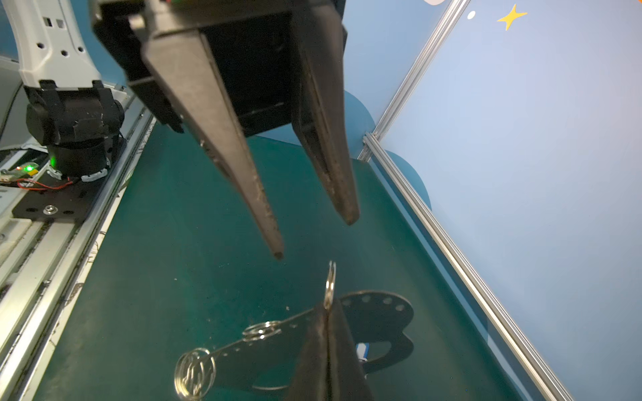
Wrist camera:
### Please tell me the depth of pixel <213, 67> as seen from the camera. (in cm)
8.5 centimeters

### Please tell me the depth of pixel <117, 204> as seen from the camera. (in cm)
37.1 centimeters

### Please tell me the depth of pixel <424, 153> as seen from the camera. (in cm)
74.2 centimeters

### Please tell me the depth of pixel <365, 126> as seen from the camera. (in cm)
88.4 centimeters

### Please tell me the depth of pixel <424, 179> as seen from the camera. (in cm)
72.6 centimeters

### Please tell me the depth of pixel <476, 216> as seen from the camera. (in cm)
57.9 centimeters

